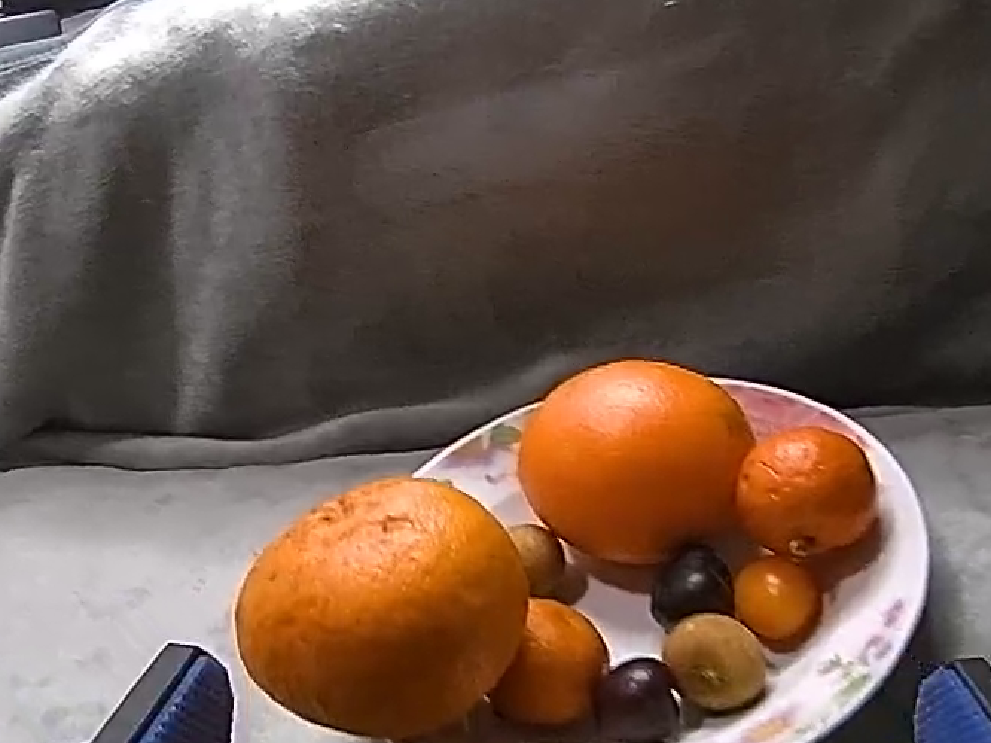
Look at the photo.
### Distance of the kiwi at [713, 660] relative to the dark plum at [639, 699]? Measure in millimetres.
It's about 22mm.

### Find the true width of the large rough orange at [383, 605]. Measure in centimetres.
I'd say 7cm.

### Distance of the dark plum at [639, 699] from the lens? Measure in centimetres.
The dark plum at [639, 699] sits about 23cm away.

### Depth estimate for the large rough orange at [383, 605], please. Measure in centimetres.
The camera is 19cm from the large rough orange at [383, 605].

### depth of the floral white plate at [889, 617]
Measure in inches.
The camera is 9in from the floral white plate at [889, 617].

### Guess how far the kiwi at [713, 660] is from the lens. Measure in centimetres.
23cm.

